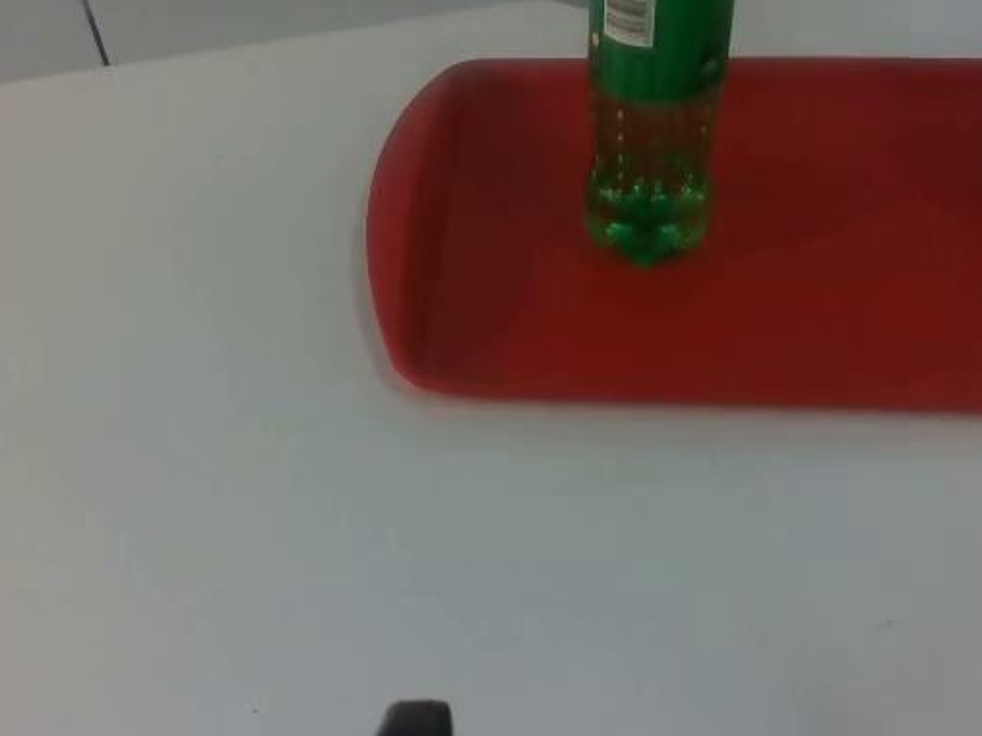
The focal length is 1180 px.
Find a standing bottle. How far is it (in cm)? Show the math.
Position in the image: (651, 144)
Endpoints: (591, 114), (715, 117)
Apparent size = sqrt((715 - 591)**2 + (117 - 114)**2) = 124 px
Actual size ~ 5.5 cm
Distance = focal length * actual size / apparent size = 1180 * 5.5 / 124 = 52.3 cm
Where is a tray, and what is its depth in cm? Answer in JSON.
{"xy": [787, 339], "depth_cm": 54.1}
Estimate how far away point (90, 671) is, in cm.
45.0
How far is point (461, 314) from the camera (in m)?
0.559
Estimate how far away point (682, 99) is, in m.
0.508
